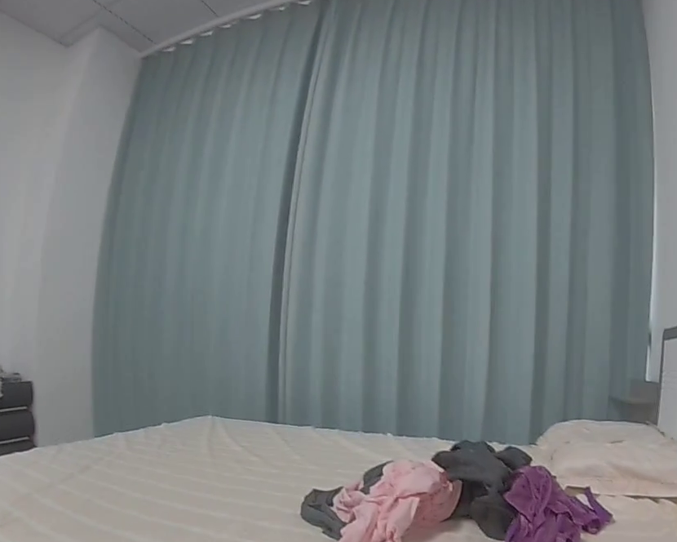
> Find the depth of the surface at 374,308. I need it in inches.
around 78.8in
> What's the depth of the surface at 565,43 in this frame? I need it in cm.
around 192.2cm
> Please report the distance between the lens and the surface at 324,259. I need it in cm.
around 217.0cm
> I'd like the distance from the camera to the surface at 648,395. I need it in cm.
around 126.6cm
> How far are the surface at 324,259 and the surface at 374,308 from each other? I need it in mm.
around 365mm
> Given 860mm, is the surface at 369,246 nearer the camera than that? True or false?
false
